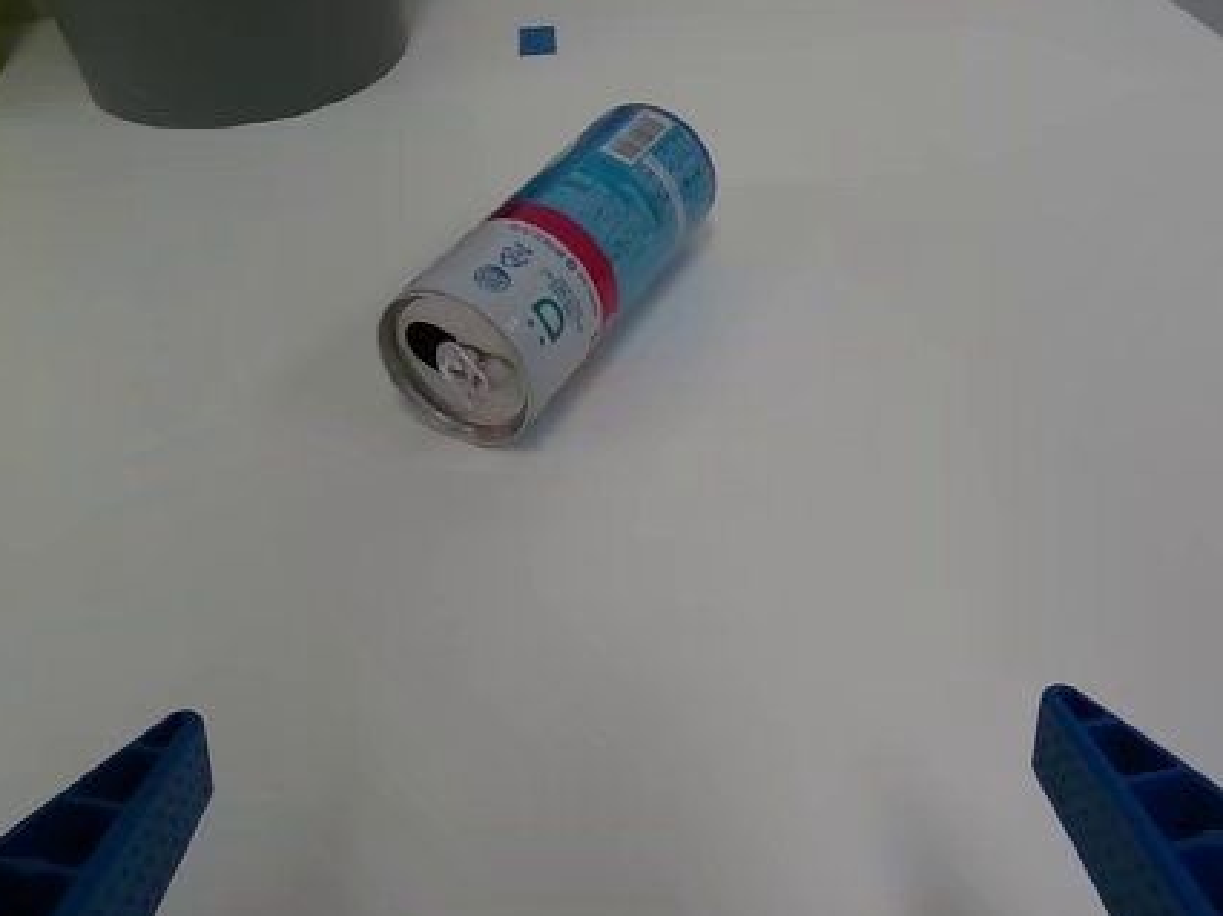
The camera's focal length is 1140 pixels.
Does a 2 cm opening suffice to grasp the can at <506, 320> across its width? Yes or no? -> No.
